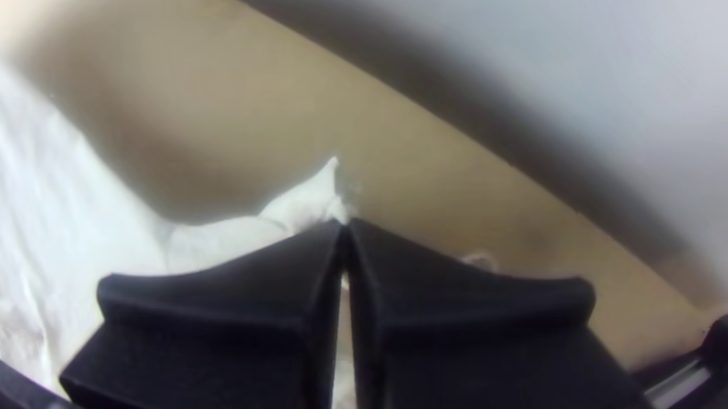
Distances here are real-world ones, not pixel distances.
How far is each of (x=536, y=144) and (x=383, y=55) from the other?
0.199 metres

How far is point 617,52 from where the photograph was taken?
203mm

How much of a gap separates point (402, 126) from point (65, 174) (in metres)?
0.255

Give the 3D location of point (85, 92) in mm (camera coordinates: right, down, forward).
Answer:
(-223, -78, 207)

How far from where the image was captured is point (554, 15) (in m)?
0.212

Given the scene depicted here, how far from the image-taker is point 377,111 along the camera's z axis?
238 mm

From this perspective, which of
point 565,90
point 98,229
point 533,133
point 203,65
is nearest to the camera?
point 98,229

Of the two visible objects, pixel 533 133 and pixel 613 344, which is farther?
pixel 533 133

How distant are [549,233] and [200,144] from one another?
0.255 m

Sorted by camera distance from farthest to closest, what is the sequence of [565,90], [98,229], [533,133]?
[533,133]
[565,90]
[98,229]

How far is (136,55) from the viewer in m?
0.220

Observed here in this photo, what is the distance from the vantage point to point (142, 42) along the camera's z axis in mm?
222

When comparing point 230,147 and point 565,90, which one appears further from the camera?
point 565,90

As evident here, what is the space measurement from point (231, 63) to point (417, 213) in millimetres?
169

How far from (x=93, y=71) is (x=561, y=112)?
0.421m

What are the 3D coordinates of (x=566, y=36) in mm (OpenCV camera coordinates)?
(161, -122, 221)

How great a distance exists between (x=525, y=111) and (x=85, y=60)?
16.39 inches

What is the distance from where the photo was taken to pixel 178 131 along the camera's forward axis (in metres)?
0.215

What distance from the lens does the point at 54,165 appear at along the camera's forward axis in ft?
0.635

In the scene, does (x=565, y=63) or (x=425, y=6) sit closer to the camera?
(x=565, y=63)

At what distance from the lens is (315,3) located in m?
0.343

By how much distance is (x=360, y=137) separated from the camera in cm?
23.3

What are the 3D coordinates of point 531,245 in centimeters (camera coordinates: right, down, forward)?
(12.0, 3.4, 23.5)
